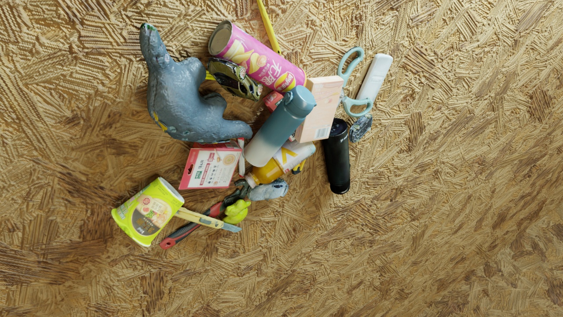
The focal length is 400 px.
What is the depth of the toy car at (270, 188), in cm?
106.2
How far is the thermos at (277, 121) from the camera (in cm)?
87.5
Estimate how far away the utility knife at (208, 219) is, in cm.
101.4
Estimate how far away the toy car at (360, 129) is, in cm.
108.3
